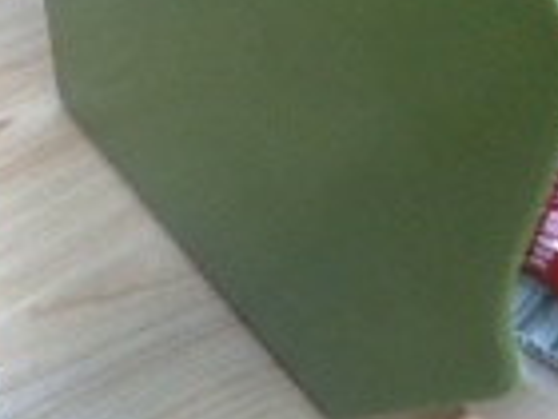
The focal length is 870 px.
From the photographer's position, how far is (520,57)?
99 mm

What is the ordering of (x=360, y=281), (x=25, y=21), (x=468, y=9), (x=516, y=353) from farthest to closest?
1. (x=25, y=21)
2. (x=360, y=281)
3. (x=516, y=353)
4. (x=468, y=9)

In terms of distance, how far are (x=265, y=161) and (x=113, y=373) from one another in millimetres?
70

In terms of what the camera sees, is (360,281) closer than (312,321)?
Yes

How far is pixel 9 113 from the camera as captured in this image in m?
0.242

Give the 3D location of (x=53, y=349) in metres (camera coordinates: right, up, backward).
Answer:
(-0.052, -0.032, -0.201)

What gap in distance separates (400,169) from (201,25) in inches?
2.02

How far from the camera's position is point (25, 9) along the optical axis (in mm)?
267

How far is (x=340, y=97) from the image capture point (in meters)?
0.132

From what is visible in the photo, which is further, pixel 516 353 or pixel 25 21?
pixel 25 21

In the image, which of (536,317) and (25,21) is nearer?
(536,317)

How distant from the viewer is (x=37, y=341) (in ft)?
0.662

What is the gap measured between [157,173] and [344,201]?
0.243ft

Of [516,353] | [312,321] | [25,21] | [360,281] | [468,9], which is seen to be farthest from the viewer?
[25,21]

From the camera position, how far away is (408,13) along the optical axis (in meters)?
0.111

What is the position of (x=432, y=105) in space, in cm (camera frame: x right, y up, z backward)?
(2.1, 1.4, -11.6)

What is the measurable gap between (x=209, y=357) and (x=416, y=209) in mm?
90

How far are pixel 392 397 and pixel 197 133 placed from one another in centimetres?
6.6

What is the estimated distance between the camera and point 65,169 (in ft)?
0.763

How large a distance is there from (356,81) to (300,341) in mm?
76

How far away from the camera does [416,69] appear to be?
0.115 m

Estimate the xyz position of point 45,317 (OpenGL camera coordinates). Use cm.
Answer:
(-5.5, -2.6, -20.6)

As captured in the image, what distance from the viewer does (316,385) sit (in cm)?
19.1
